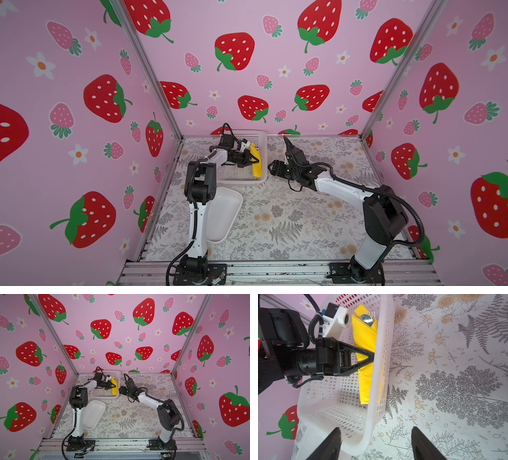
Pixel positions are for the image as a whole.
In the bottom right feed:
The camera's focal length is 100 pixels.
what's the side-to-side gap from the fingers to the napkin at pixel column 365, row 374 Answer: Left 0.8 in.
what's the side-to-side gap from the fingers to the utensils at pixel column 367, row 319 Answer: Left 0.6 in.
Vertical misalignment, gripper frame, to the utensils at pixel column 367, row 319: how much and which way? Answer: Up 3.4 in.
